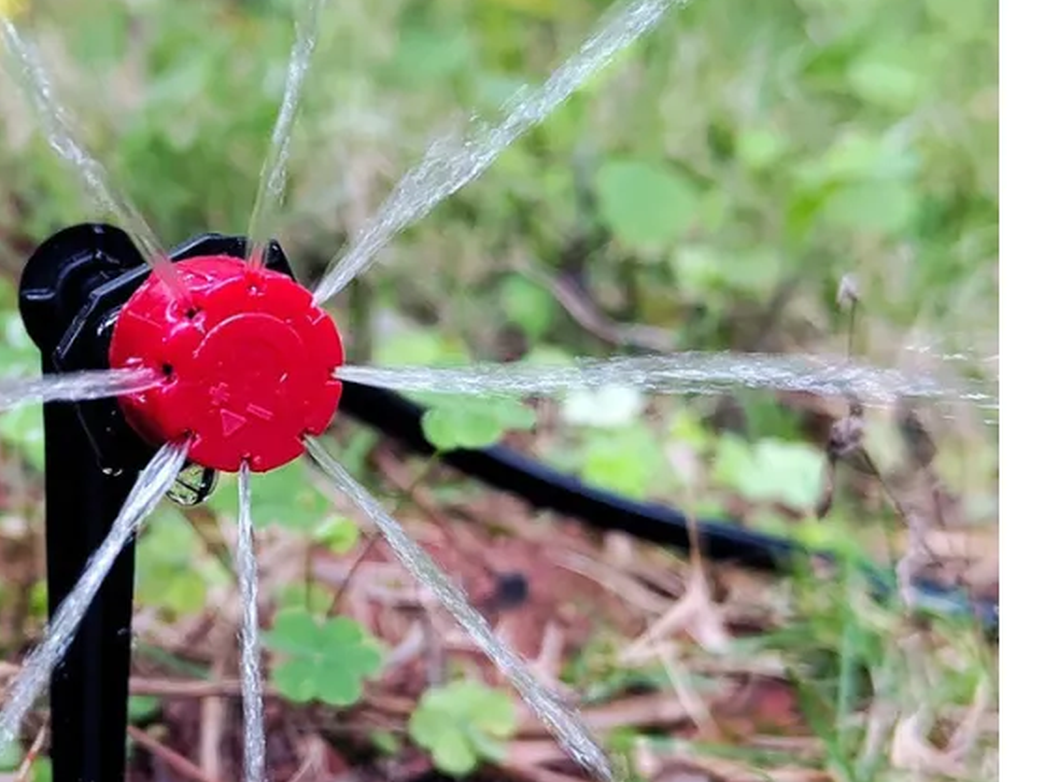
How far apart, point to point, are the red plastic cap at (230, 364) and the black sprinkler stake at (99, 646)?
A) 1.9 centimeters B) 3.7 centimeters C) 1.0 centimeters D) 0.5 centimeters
B

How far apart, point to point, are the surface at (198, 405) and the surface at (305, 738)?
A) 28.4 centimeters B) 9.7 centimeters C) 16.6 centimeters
B

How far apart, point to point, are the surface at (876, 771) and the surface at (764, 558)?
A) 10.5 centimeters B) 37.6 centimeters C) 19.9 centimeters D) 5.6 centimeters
D

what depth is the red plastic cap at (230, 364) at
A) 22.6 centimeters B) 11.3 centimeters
A

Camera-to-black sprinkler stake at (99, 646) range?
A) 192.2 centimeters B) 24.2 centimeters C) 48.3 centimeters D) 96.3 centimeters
B

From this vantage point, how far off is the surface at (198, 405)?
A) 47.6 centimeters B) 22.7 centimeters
B

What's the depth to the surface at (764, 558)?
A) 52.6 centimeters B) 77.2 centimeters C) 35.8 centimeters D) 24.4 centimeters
C

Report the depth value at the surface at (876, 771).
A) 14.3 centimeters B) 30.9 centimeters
B

